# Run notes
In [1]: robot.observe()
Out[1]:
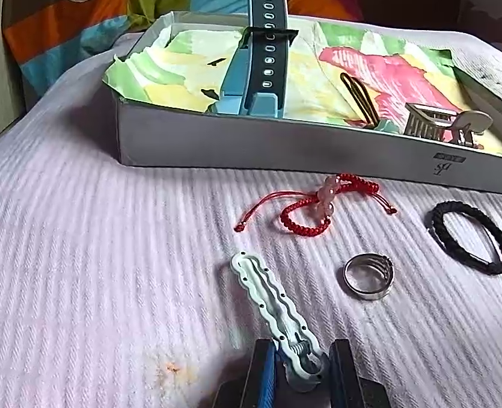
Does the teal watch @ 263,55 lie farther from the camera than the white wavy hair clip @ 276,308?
Yes

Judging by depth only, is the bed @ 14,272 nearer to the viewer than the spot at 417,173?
Yes

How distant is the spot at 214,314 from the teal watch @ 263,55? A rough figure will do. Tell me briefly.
It's about 11 centimeters.

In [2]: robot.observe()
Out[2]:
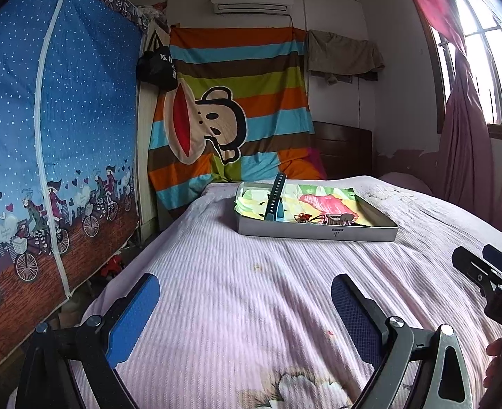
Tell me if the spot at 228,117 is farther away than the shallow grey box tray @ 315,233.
Yes

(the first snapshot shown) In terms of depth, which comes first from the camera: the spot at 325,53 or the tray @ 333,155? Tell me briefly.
It's the tray @ 333,155.

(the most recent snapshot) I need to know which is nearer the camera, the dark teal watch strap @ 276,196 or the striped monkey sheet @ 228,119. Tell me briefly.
The dark teal watch strap, by the look of it.

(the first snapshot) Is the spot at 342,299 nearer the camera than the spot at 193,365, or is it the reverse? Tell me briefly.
The closer one is the spot at 193,365.

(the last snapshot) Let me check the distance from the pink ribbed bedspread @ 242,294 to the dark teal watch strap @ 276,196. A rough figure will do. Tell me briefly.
roughly 19 centimeters

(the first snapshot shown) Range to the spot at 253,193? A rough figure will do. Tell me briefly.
17 centimeters.

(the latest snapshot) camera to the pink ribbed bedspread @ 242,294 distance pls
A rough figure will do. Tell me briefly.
Around 21 centimeters.

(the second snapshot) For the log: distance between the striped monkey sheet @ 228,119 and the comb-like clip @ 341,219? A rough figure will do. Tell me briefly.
Around 142 centimeters.

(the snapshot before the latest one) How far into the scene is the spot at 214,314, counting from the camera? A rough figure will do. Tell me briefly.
The depth is 11 centimeters.

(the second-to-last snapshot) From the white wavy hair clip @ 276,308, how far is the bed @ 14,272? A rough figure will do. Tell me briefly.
Best guess: 9 centimeters.

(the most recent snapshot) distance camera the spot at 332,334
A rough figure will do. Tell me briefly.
Approximately 17 centimeters.

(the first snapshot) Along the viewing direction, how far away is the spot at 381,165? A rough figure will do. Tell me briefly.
19 centimeters.

